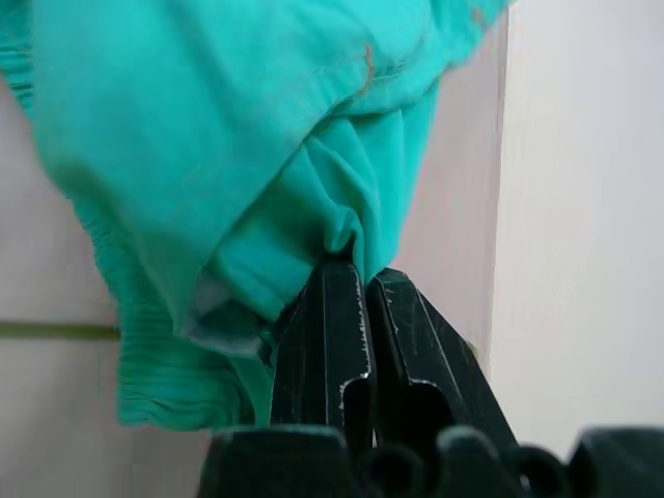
camera to the spot at pixel [506, 174] distance pls
A) 4 in B) 9 in

B)

What's the spatial distance between the spot at pixel [471, 30] and the spot at pixel [392, 284]?
A) 4 in B) 1 in C) 2 in D) 7 in

A)

How far do you reckon the spot at pixel [352, 91] is from the spot at pixel [231, 270] in inches?

2 in

Would you say the spot at pixel [402, 196] or the spot at pixel [337, 271] is farther from the camera?
A) the spot at pixel [402, 196] B) the spot at pixel [337, 271]

A)

If you stretched a string from the spot at pixel [402, 196] straight to the spot at pixel [506, 174], how long would it be?
A) 6 in B) 12 in C) 55 in D) 26 in

A)

Estimate the camera's range to the spot at pixel [352, 91].
A) 2 in B) 3 in

B)

How far away from the viewer does the spot at pixel [471, 30] sit?
A) 4 in B) 5 in C) 7 in D) 2 in

B)

